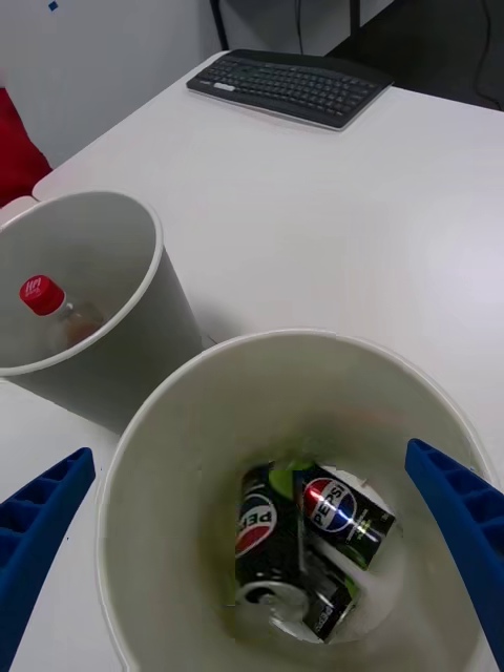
How much further from the camera does the point at 313,26 appear to be than the point at 121,44 (inches)?
21.9
how far apart the can at 341,516 and the point at 121,44
Measure in inches.
78.1
Any idea how far the point at 221,353 is from the point at 287,312 (inches)?
11.7
For this image, determine the depth of the point at 221,353. Measure in inches.
10.6
How much distance lies between the point at 457,201 and the point at 75,218, point to point (inches)?
20.2
Give the depth of the point at 75,218 relative to the camera. Measure in inches.
16.8
